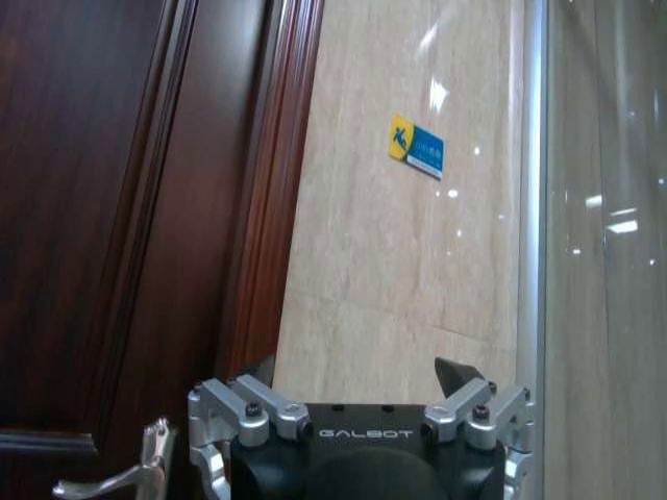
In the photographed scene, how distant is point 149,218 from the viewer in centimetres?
51.2

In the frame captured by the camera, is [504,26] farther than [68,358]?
Yes

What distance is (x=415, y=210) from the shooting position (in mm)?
607

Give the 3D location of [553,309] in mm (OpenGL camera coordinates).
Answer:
(455, -88, -713)

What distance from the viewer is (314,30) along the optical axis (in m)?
0.537

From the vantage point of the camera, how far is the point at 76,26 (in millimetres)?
499

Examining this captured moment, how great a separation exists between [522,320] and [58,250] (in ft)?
2.620

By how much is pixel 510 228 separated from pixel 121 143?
72.5 cm

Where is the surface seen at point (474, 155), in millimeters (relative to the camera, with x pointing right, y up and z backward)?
(275, 151, -686)

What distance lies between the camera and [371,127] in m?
0.586

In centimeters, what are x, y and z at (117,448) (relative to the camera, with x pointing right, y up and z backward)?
(-31.2, -20.4, -46.7)

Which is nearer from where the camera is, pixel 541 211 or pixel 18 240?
pixel 18 240

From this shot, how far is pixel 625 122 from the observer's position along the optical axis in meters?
0.971

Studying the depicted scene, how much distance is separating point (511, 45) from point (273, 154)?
622 millimetres

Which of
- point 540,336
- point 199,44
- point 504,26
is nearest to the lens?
point 199,44

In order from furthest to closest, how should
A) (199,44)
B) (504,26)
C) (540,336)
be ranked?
(504,26), (540,336), (199,44)

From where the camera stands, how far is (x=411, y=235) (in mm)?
597

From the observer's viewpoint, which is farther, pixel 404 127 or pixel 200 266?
pixel 404 127

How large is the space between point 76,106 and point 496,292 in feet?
2.479

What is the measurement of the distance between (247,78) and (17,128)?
327 millimetres

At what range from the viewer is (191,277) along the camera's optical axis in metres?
0.527

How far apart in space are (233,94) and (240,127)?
1.80 inches

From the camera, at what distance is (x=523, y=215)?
2.379ft
